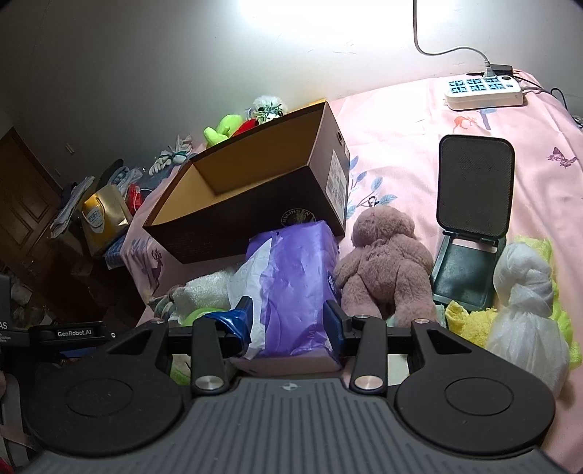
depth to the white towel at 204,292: 31.2 centimeters
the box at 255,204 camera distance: 31.7 centimeters
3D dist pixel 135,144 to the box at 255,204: 109.8 centimeters
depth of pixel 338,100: 66.8 centimeters
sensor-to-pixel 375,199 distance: 35.8 centimeters
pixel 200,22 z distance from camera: 58.0 centimeters
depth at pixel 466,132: 34.2 centimeters
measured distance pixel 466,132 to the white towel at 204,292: 44.9 centimeters
